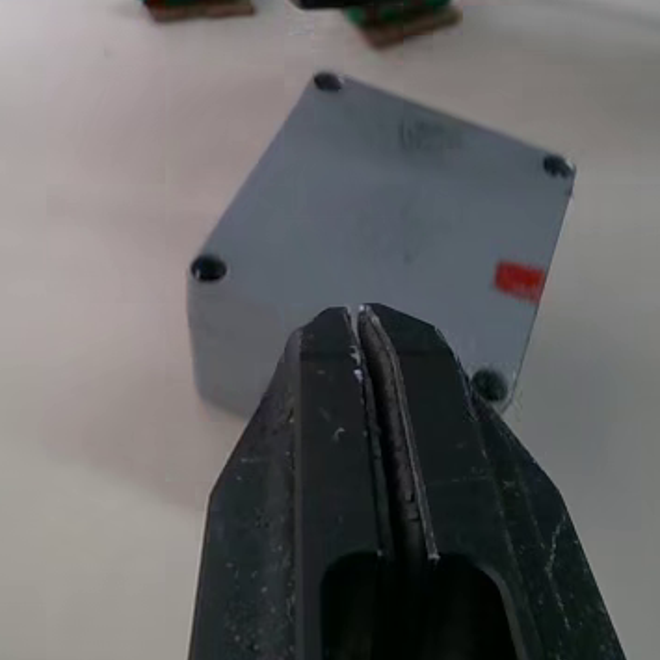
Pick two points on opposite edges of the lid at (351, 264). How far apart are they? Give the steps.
Physical size ≈ 6.6 cm
Edge pixels: (219, 221), (533, 325)
Size in the image = √((533 − 219)² + (325 − 221)²) = 331 px
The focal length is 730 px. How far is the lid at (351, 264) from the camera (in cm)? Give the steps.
Distance = focal length × physical size ÷ size in the image = 730 × 6.6 ÷ 331 = 14.6 cm
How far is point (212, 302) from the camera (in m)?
0.143
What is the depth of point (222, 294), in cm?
14.2
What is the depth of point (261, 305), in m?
0.142
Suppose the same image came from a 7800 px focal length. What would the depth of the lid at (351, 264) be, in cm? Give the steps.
Distance = focal length × physical size ÷ size in the image = 7800 × 6.6 ÷ 331 = 155.5 cm
